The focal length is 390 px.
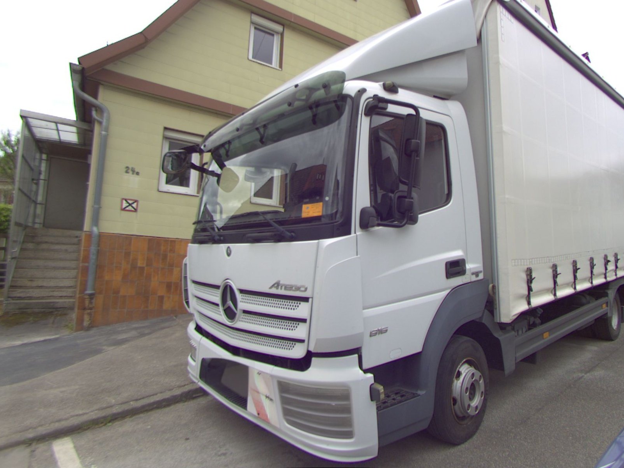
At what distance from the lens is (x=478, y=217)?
2.98 m

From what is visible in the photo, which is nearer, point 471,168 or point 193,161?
point 471,168

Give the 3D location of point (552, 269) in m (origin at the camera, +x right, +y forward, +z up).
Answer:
(2.23, 3.49, -0.32)

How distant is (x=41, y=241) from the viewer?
395 inches

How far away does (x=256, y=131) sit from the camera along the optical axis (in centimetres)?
305

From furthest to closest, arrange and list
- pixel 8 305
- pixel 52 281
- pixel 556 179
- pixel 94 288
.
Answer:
pixel 52 281, pixel 8 305, pixel 94 288, pixel 556 179

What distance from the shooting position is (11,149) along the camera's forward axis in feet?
37.4

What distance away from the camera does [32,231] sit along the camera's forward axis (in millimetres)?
10304

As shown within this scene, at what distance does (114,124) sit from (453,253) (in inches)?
253

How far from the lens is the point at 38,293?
8.61 m

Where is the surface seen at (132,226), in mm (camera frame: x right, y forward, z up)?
(-3147, 6986, 121)

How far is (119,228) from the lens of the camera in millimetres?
6946

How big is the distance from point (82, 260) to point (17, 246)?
4068 mm

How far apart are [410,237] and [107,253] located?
5967 mm

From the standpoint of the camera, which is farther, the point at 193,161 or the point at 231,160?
the point at 231,160

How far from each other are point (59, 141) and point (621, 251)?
40.6 ft

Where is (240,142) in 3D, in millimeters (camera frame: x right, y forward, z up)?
(-624, 3414, 767)

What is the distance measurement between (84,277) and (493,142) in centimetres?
649

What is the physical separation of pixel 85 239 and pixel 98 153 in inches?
56.2

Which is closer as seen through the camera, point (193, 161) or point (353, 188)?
point (353, 188)

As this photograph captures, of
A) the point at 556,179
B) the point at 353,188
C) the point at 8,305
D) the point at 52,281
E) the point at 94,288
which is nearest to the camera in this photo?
the point at 353,188

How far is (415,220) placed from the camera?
2.51 metres

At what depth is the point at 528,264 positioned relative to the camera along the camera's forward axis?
3155 mm
